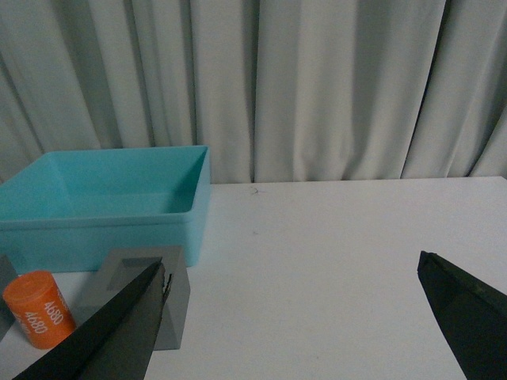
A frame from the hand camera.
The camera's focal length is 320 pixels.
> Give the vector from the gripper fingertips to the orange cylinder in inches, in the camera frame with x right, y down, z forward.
-9.4, 3.4, 8.9
